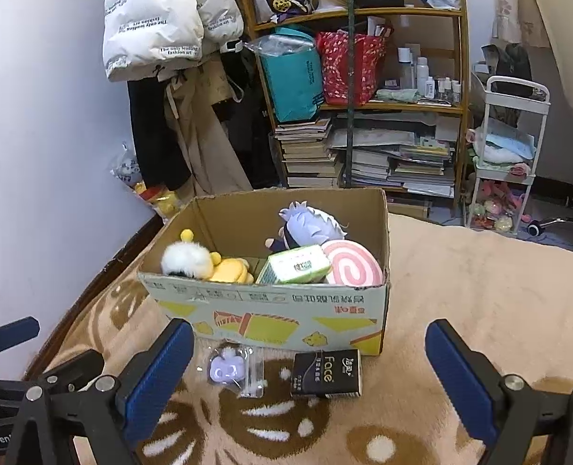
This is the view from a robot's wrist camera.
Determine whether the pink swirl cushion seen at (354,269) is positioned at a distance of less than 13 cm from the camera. no
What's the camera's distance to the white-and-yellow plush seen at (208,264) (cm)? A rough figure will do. about 32 cm
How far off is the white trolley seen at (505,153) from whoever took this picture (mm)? about 640 mm
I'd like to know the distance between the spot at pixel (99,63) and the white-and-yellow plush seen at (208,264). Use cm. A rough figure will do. about 113 cm
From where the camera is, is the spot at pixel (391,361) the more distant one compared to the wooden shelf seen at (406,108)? no
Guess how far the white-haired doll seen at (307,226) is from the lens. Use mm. about 308 mm
